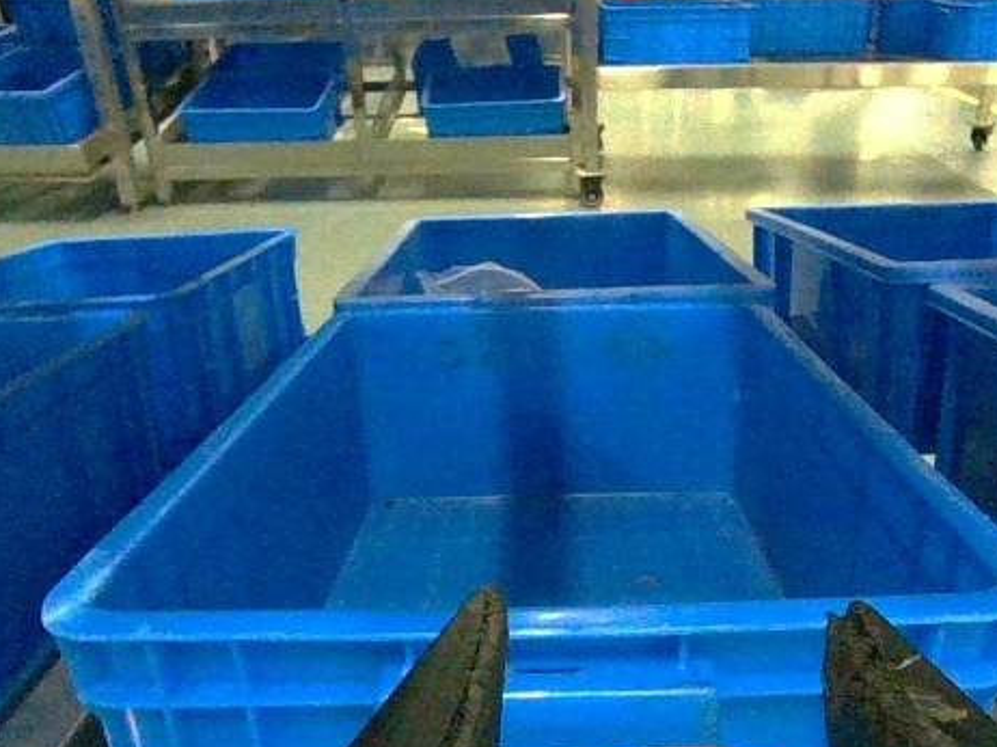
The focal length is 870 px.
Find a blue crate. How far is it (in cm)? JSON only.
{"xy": [676, 491], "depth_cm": 70.6}
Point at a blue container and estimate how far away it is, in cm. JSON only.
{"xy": [5, 441], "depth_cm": 49.1}
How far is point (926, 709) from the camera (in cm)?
7.8
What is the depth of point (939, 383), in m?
0.705
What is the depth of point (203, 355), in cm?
79.6
